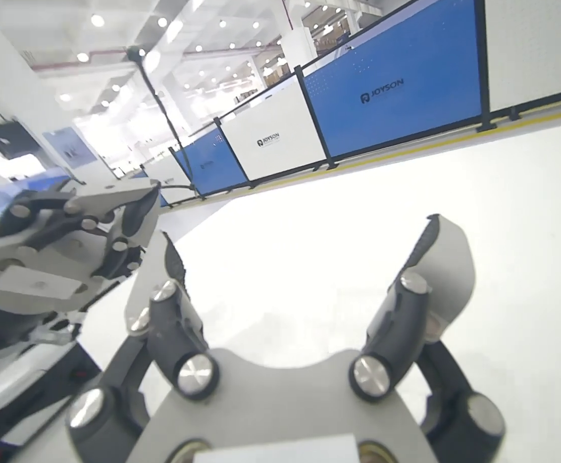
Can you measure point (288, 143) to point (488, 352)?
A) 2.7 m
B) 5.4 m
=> A
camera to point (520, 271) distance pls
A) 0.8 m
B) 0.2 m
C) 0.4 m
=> B
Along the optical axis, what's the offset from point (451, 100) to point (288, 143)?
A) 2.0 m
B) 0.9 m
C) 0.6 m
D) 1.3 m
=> B
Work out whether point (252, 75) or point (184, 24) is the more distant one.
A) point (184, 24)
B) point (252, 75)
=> B
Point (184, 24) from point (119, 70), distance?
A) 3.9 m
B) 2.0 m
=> B
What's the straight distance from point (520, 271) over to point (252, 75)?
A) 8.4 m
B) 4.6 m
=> A
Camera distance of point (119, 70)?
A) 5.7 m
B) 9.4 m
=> A
